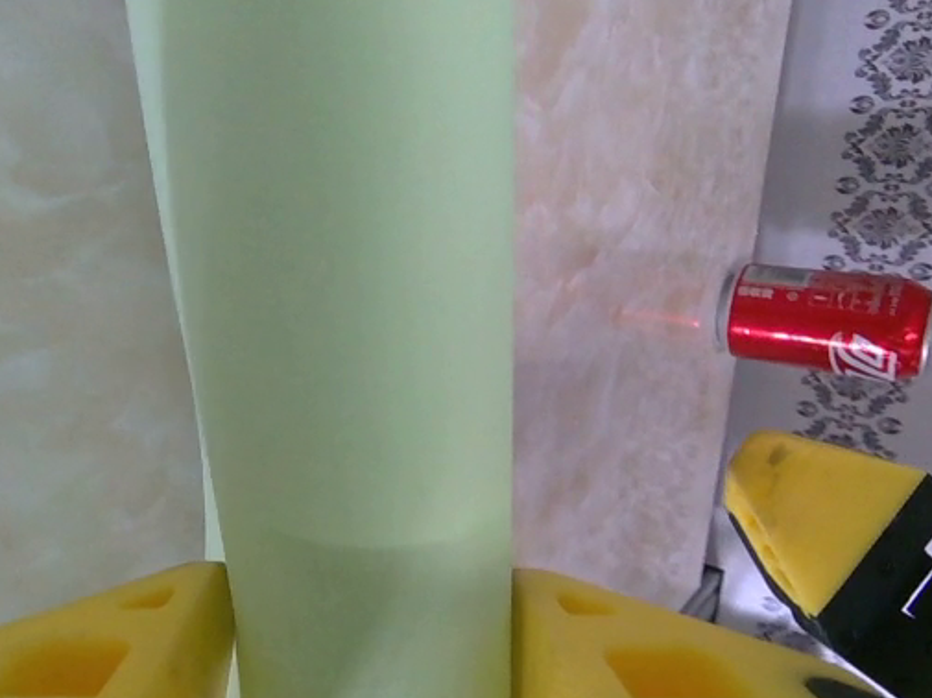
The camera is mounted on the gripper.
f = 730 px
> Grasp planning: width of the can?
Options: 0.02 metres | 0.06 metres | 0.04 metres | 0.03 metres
0.06 metres
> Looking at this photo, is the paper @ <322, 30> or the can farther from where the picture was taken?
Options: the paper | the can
the can
